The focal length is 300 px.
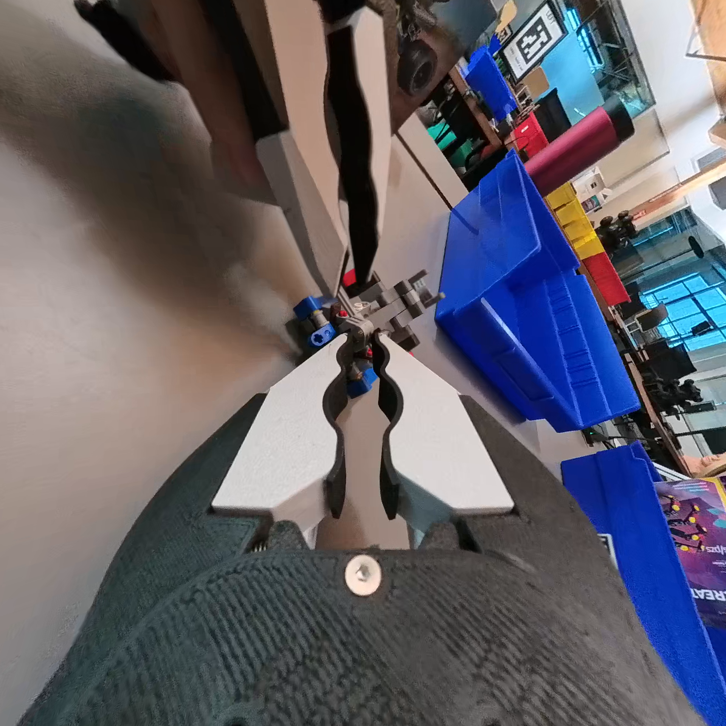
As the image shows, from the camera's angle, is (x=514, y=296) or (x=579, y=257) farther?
(x=579, y=257)

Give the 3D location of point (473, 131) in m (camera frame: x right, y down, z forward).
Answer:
(0.521, -1.091, 1.435)

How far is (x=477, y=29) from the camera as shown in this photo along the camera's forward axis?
0.26 metres

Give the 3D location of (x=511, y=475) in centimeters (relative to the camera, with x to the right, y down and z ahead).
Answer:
(3.4, 2.6, 7.0)

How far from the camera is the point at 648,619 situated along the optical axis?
0.973 feet

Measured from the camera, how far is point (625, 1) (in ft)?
13.55

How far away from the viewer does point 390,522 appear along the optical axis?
0.17 metres

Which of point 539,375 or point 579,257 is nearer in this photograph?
point 539,375

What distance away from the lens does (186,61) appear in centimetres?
9.3

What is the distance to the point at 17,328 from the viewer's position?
94 mm

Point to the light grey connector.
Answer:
(357, 328)

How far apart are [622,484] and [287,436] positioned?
0.49 m

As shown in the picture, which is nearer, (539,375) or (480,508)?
(480,508)

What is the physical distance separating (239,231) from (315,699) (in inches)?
7.30

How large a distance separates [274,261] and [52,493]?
138 millimetres

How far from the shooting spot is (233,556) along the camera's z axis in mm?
55

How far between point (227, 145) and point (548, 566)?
0.15 metres

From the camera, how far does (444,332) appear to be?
301mm
